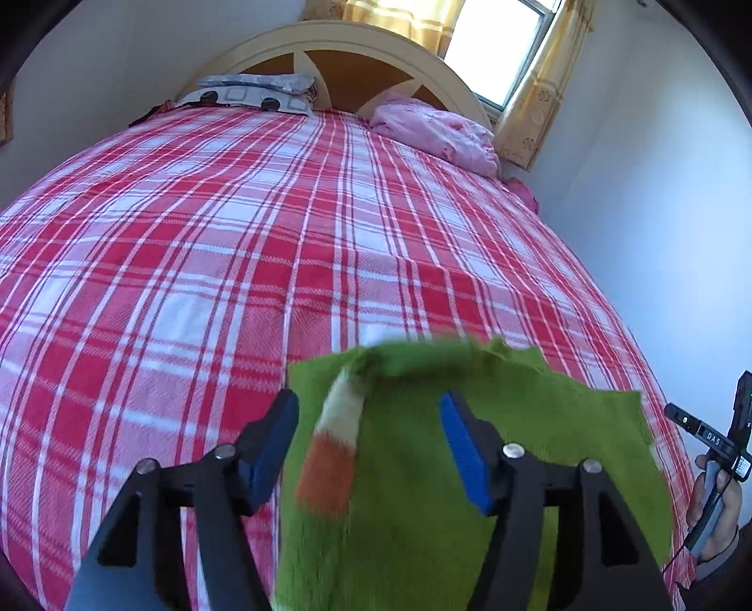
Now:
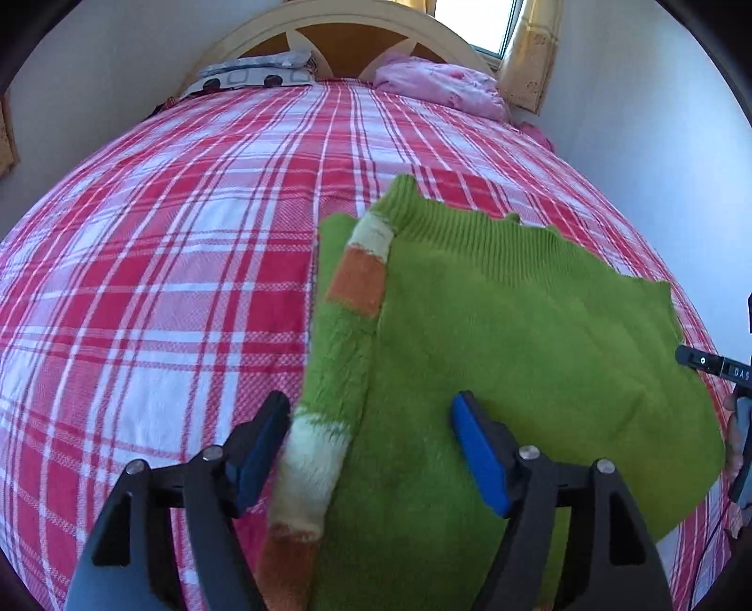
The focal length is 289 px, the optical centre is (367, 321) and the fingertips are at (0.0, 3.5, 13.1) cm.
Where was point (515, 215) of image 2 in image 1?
[499, 337]
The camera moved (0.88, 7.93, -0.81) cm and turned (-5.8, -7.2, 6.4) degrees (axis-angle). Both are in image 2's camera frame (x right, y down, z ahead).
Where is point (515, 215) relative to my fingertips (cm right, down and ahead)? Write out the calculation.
Match in image 1: (499, 337)
Lens distortion: too large to triangulate
Depth by eye ~ 23.0 cm
Right of the camera ~ 13.8 cm
Down from the camera ~ -9.9 cm
From the fingertips = (right, down, depth) - fingertips = (13.8, -9.9, 23.0) - (0.0, 3.5, 13.1) = (13.8, -13.4, 9.9) cm
Between the fingers? no
